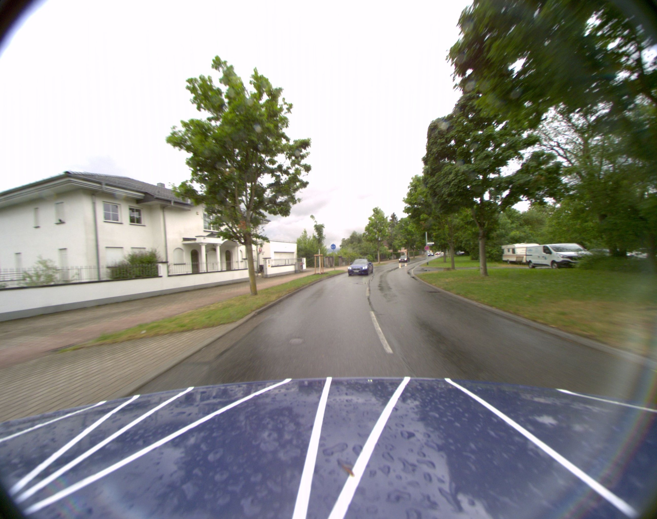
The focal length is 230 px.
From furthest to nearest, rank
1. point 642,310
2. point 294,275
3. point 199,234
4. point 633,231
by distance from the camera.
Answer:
point 294,275, point 199,234, point 633,231, point 642,310

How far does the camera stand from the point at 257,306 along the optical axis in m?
7.78

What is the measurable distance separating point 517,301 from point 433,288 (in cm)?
473

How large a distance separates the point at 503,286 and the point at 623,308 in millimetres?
4295

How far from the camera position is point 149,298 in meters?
11.6

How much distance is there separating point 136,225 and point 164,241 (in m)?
1.96

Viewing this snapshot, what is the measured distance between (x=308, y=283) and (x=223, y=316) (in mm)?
7645

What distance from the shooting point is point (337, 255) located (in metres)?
43.7

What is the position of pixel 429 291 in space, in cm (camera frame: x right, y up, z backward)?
(470, -140, -1084)

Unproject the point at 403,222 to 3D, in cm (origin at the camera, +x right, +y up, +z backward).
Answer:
(2091, 1129, -6582)

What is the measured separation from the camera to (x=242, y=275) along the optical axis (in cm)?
1755

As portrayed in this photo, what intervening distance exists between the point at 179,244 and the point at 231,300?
10554 mm

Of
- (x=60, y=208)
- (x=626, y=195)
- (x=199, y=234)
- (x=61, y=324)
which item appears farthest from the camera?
(x=199, y=234)

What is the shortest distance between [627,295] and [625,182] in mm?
8055

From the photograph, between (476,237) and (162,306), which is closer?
(162,306)

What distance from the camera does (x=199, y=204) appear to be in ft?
30.6

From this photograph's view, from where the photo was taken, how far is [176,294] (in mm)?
12834

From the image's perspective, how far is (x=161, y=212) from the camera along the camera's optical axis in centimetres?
1676

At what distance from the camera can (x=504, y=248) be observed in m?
30.4

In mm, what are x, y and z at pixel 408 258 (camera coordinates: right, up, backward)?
(16399, 702, -48295)

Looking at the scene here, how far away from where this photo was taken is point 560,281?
9.80 m

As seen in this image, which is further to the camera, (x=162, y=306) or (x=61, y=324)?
(x=162, y=306)

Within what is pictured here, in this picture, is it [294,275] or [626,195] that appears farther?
[294,275]
